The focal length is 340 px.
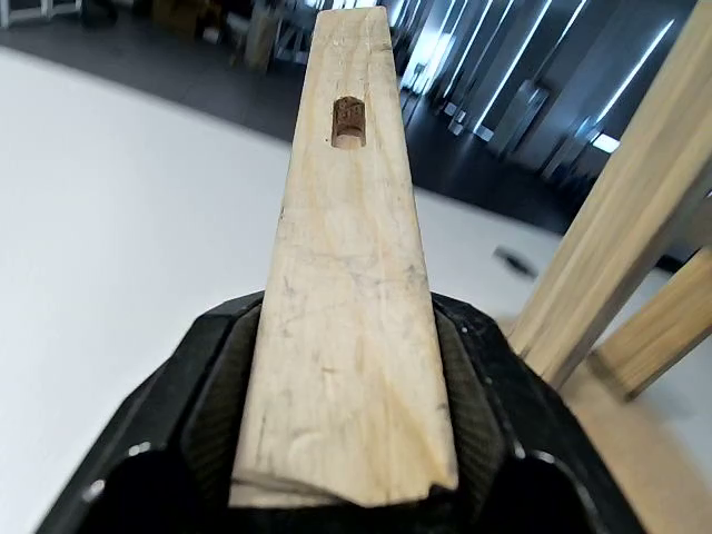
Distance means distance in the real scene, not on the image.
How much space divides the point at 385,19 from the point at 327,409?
16.6cm

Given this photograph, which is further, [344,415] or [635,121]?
[635,121]

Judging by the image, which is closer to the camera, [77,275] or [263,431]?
[263,431]

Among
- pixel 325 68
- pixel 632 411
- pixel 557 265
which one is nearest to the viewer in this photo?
pixel 325 68

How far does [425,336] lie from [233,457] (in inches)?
1.76

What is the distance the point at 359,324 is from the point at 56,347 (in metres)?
0.14

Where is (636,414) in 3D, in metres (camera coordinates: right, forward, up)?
(0.212, 0.255, -0.099)

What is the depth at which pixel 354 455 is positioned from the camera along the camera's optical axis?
60mm

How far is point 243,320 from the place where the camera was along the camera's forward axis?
7.4 cm

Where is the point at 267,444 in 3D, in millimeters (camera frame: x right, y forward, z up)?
(-16, 61, -29)

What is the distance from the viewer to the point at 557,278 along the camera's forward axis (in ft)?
0.59

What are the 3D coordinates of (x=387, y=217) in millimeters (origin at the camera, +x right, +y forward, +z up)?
(8, 93, 18)

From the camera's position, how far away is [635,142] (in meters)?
0.14

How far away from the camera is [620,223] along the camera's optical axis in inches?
5.80

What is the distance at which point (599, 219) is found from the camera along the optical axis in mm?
156

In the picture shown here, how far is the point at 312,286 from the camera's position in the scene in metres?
0.08

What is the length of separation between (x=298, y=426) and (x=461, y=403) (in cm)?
3.1

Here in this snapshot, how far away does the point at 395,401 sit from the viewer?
6.4cm

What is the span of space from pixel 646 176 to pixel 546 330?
0.290 feet

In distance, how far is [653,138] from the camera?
13.2 cm

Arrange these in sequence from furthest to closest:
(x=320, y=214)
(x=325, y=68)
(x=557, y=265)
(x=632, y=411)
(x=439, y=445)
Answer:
1. (x=632, y=411)
2. (x=557, y=265)
3. (x=325, y=68)
4. (x=320, y=214)
5. (x=439, y=445)

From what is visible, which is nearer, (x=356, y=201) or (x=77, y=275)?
(x=356, y=201)

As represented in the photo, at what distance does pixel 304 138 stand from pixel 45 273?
152 mm
